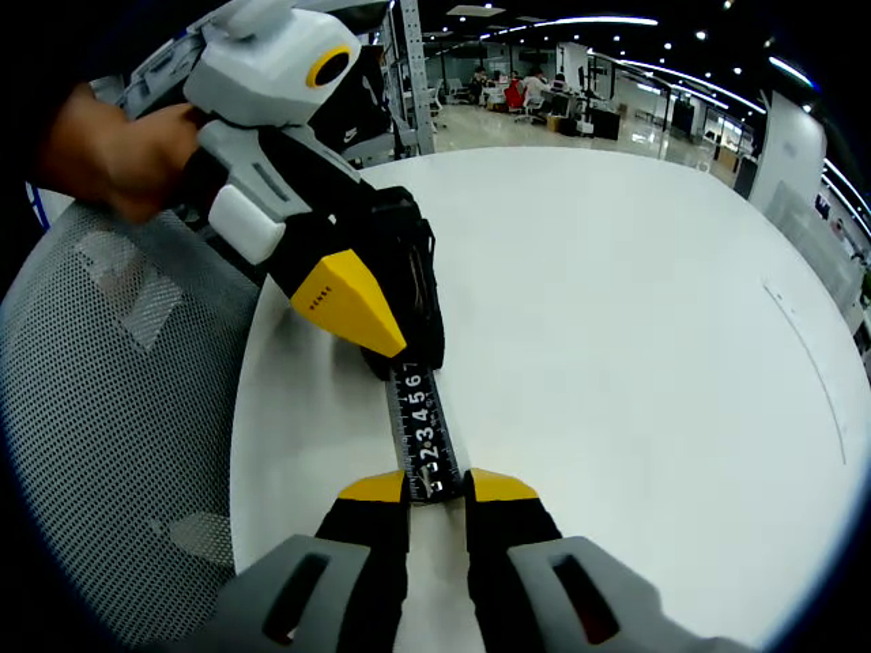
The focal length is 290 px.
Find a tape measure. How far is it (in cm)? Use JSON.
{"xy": [425, 449], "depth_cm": 11.9}
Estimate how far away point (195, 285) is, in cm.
17.1
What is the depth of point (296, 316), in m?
0.201
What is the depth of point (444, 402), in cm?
14.8
